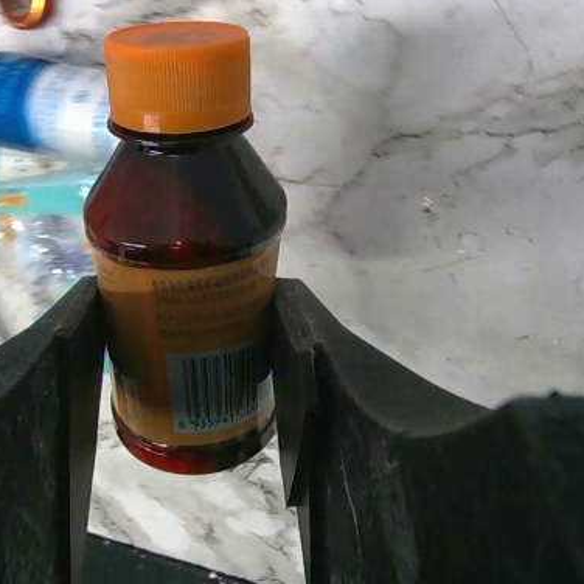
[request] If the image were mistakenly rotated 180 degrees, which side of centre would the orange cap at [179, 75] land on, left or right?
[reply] right
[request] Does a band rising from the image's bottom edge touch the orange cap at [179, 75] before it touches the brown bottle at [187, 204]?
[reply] no
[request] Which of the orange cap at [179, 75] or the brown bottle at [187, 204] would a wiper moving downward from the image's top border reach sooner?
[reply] the orange cap
